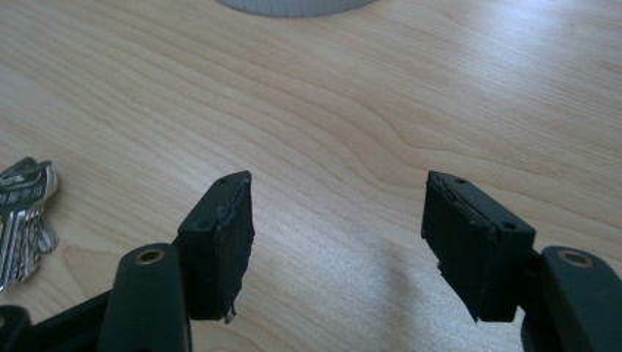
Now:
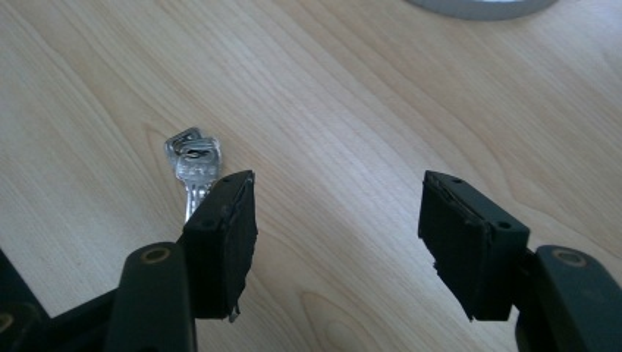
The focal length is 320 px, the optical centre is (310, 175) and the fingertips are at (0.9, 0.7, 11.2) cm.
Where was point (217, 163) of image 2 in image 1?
[45, 183]
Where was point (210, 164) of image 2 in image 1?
[36, 185]
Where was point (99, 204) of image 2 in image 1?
out of view
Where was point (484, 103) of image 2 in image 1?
[352, 71]
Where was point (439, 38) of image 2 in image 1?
[293, 33]
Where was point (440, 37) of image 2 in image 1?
[296, 33]
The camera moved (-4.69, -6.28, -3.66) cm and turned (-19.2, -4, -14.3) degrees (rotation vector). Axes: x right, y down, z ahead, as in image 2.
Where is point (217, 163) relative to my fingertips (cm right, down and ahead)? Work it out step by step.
Match in image 1: (45, 183)
Lens distortion: small
Corrected for the turn = (45, 183) rotated by (19.2, 4, 14.3) degrees = (80, 9)
Shift in y = 9 - 163 = -154 px
Pixels from centre = 9 - 175 = -166 px
Depth = (focal length · move down - pixels from centre · move ahead) / shift = (320 · (-6.28) - (-166) · (-3.66)) / (-154) = (-2009.6 - 607.56) / (-154) = -2617.16 / (-154) = 17.0 cm
Right of the camera = (x - centre x) · depth / focal length = (217 - 310) · 17.0 / 320 = -4.9 cm
Down from the camera = (y - centre y) · depth / focal length = (163 - 175) · 17.0 / 320 = -0.6 cm
Offset = (right, down, depth) - fingertips = (-4.9, -0.6, 17.0) - (0.9, 0.7, 11.2) = (-5.8, -1.3, 5.8) cm
Is that point where the fingertips would close? no
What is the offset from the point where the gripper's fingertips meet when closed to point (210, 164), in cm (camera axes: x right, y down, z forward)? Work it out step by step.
Match in image 1: (36, 185)
Lens distortion: small
Corrected for the turn = (36, 185) rotated by (19.2, 4, 14.3) degrees = (72, 9)
Shift in y = 9 - 164 = -155 px
Pixels from centre = 9 - 175 = -166 px
Depth = (focal length · move down - pixels from centre · move ahead) / shift = (320 · (-6.28) - (-166) · (-3.66)) / (-155) = (-2009.6 - 607.56) / (-155) = -2617.16 / (-155) = 16.9 cm
Right of the camera = (x - centre x) · depth / focal length = (210 - 310) · 16.9 / 320 = -5.3 cm
Down from the camera = (y - centre y) · depth / focal length = (164 - 175) · 16.9 / 320 = -0.6 cm
Offset = (right, down, depth) - fingertips = (-5.3, -0.6, 16.9) - (0.9, 0.7, 11.2) = (-6.2, -1.3, 5.7) cm
Is that point where the fingertips would close? no
